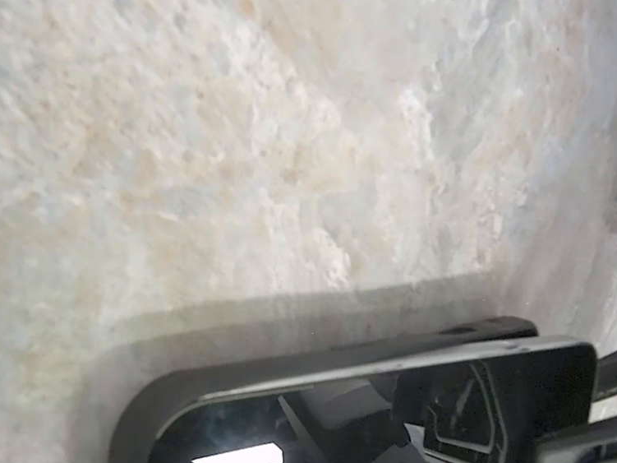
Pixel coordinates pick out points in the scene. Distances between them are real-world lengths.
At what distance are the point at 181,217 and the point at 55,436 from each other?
4.0 centimetres

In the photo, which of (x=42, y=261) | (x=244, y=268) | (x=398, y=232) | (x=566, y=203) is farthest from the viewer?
(x=566, y=203)

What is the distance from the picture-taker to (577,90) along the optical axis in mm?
213

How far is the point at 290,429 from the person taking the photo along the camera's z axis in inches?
4.06

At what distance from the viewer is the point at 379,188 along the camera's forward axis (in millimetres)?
136

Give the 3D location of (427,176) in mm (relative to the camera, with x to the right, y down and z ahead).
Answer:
(29, -12, 150)

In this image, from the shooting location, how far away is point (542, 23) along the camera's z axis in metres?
0.19

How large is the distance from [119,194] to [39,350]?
2.6 cm

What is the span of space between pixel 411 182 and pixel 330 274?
35 mm

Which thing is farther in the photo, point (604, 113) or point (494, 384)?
point (604, 113)

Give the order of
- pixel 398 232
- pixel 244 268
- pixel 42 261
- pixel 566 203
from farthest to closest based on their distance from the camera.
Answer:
pixel 566 203 > pixel 398 232 > pixel 244 268 > pixel 42 261

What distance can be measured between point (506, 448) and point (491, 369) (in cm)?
2.6

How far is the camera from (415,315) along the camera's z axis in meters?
0.15

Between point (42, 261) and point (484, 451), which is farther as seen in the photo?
point (484, 451)

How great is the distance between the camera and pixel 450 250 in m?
0.16

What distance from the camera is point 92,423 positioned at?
84 mm

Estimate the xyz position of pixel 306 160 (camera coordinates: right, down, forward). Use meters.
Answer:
(-0.001, -0.013, 0.118)

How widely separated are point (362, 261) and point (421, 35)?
52mm

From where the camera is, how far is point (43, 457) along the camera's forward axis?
0.08m

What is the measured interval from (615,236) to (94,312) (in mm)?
239

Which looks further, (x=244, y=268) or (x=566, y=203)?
(x=566, y=203)

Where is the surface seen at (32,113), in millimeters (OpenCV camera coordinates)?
(-40, -15, 77)

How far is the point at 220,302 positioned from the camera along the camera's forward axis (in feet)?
0.34
